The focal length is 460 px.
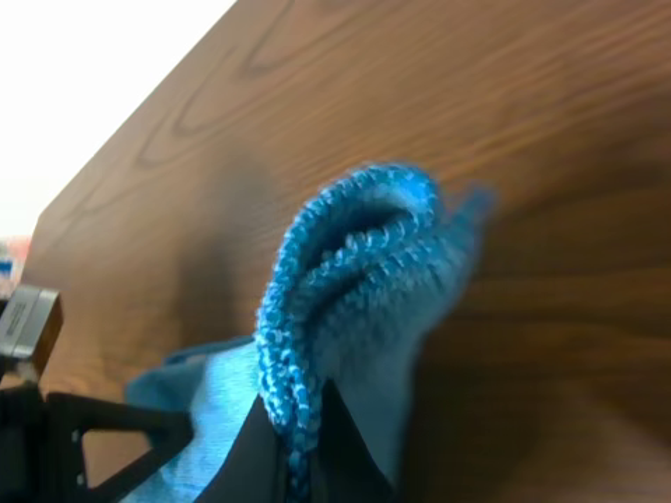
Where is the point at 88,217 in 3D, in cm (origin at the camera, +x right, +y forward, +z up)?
(-32.4, 56.5, 4.5)

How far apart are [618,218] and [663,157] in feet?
0.067

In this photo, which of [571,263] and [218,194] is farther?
[218,194]

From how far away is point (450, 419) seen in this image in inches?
6.31

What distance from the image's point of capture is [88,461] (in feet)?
1.177

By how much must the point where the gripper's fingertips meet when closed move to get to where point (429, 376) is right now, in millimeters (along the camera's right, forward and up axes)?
(44, 76, -12)

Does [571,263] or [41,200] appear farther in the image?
[41,200]

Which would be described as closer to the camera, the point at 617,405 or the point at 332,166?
the point at 617,405

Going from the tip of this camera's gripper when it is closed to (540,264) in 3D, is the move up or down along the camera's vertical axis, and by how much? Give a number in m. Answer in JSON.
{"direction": "up", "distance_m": 0.030}

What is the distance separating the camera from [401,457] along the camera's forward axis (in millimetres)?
169

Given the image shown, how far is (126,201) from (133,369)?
0.206 metres

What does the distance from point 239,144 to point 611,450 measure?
0.276 m

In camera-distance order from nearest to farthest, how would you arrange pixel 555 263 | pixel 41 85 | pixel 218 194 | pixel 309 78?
pixel 555 263
pixel 309 78
pixel 218 194
pixel 41 85

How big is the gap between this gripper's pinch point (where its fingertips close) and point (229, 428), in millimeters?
151

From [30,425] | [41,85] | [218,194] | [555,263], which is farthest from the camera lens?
[41,85]

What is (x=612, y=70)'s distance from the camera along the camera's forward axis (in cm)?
15.6

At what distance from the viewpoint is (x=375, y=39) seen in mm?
247

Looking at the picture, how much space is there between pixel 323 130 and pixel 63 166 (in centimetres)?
61.8

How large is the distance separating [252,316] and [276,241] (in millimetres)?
45

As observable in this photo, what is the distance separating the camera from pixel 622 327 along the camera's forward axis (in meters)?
0.134

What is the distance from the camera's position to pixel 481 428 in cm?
15.3

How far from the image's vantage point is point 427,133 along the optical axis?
0.203 meters

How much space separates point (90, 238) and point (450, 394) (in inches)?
20.28

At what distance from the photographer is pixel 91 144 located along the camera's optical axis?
644mm

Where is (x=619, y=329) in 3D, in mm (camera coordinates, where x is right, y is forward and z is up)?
(79, 135, -22)

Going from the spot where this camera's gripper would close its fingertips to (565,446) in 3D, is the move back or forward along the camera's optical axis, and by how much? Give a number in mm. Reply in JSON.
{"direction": "forward", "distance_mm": 41}

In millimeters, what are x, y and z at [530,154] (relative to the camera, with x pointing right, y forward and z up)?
(69, 168, 34)
